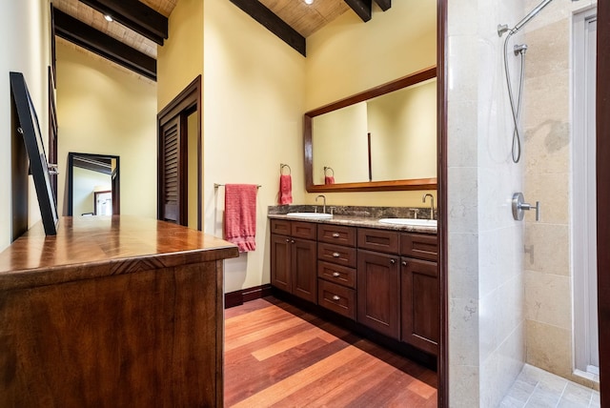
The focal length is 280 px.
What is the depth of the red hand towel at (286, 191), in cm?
318.4
